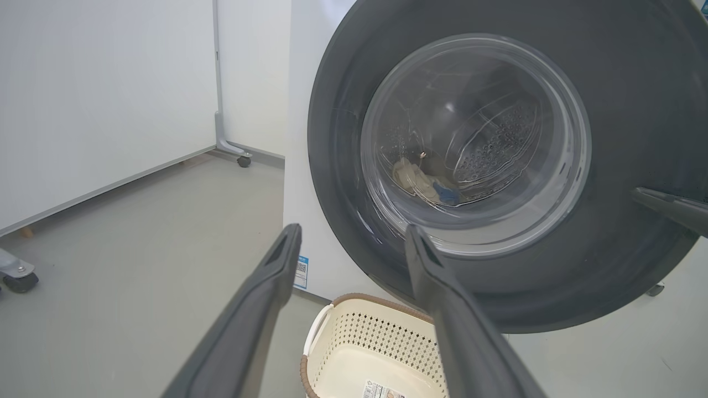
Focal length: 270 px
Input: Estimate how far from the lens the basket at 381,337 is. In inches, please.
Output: 22.7
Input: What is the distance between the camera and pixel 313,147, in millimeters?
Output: 454
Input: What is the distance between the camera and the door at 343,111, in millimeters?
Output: 439
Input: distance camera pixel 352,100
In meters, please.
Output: 0.433
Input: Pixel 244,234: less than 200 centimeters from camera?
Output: yep
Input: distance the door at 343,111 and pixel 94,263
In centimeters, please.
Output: 80.4
